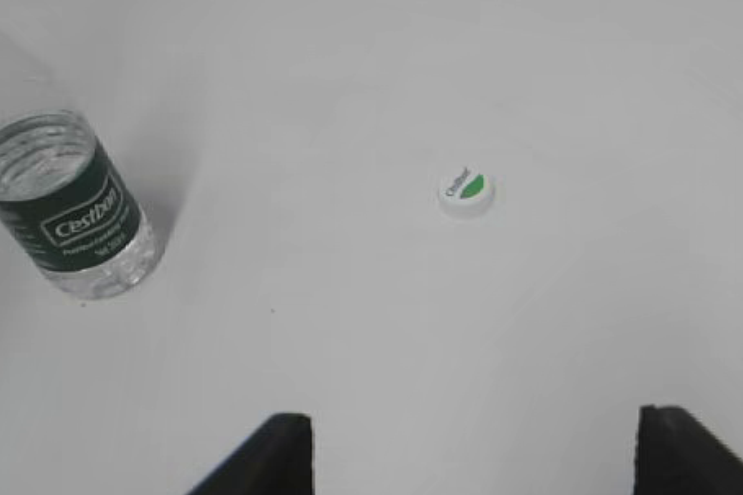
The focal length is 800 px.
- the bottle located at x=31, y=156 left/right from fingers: 19.0 cm left
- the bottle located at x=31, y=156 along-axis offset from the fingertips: 25.4 cm
